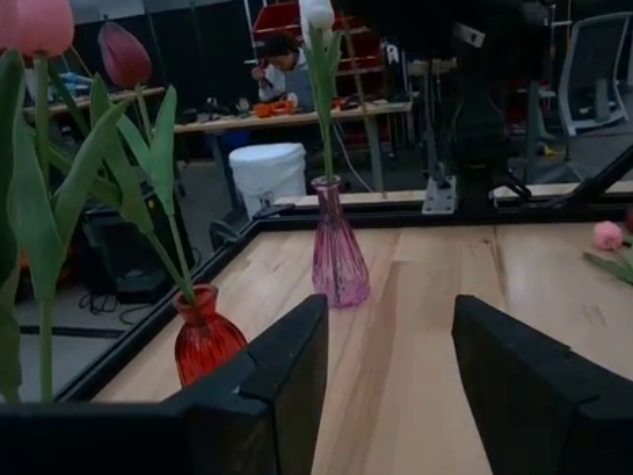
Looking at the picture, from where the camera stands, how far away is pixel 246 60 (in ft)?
12.274

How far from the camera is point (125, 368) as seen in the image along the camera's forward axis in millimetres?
475

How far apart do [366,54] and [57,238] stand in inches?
128.40

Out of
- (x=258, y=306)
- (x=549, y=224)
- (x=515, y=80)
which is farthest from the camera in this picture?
(x=549, y=224)

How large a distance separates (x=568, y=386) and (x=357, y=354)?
1.252 feet

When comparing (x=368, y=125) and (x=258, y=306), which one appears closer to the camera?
(x=258, y=306)

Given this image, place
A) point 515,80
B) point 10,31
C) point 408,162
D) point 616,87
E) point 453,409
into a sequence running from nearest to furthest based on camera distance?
point 10,31
point 453,409
point 515,80
point 616,87
point 408,162

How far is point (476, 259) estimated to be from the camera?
0.562 meters

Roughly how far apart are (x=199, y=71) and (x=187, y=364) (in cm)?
395.1

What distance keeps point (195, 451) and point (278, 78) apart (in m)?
3.243

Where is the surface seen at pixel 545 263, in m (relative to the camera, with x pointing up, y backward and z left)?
(-0.033, -0.521, -0.285)

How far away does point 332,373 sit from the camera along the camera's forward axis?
1.347ft

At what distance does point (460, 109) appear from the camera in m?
0.595

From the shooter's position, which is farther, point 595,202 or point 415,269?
point 595,202

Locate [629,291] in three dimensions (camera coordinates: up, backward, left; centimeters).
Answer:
(-5.8, -44.1, -33.8)

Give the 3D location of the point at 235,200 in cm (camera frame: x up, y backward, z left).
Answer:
(28.7, -347.5, 62.0)

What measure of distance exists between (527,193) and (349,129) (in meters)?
2.635

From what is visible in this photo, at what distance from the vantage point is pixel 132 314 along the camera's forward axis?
7.596 feet

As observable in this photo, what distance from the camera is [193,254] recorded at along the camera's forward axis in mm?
2762

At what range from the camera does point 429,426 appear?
33.3 cm

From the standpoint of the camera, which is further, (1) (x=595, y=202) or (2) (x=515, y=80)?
(1) (x=595, y=202)

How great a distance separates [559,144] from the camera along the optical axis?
2.983 m

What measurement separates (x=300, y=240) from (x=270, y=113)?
241.2 cm
